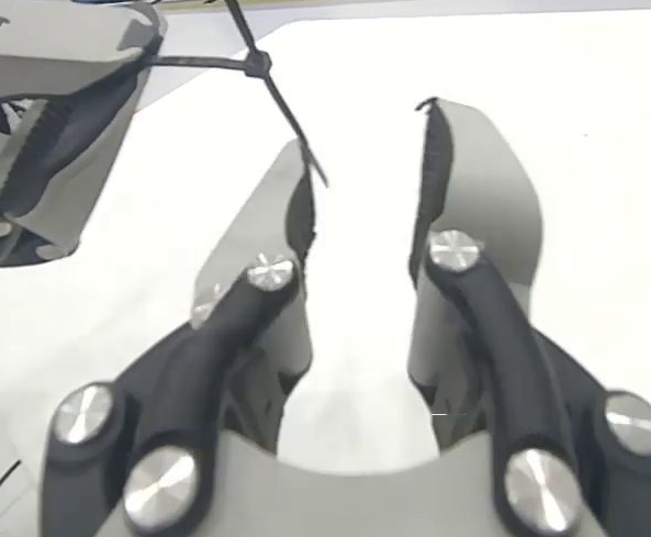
1. I'm trying to figure out if pixel 438,14 or pixel 200,9 is closer to the camera. Which?
pixel 438,14
2. I'm trying to figure out if pixel 363,199 or pixel 368,133 is closer to the camera. Which?
pixel 363,199
3. I'm trying to figure out if pixel 135,286 or pixel 402,454 is closer to the camera. Which?
pixel 402,454
4. In this picture, how far from the camera is pixel 559,44 (centimeters)?
41.5
5. Measure the straight-line distance from pixel 368,133 to pixel 438,14. (Unit: centimeters)
201.1
6. Between pixel 363,199 and pixel 135,286, how far is it (centimeters)?
17.8
7. I need the actual distance from pixel 559,44 to pixel 402,454, not the on-screen one. (Unit: centimeters)
39.0
